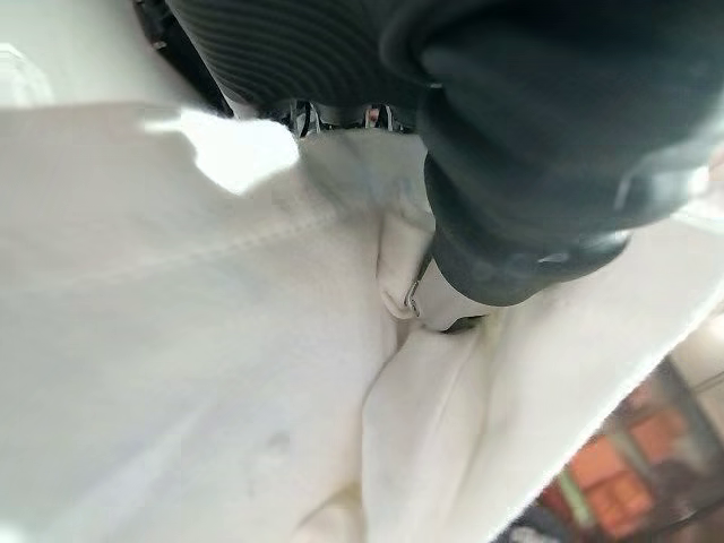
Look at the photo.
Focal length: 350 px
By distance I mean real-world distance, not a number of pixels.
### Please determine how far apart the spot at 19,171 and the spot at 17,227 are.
0.6 inches

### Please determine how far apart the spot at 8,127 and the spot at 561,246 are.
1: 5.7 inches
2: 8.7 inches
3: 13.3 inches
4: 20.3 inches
1

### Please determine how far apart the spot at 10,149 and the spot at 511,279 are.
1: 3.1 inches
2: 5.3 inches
2

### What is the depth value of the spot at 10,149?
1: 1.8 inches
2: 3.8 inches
2

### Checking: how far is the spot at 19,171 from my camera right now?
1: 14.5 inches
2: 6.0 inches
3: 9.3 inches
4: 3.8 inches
4

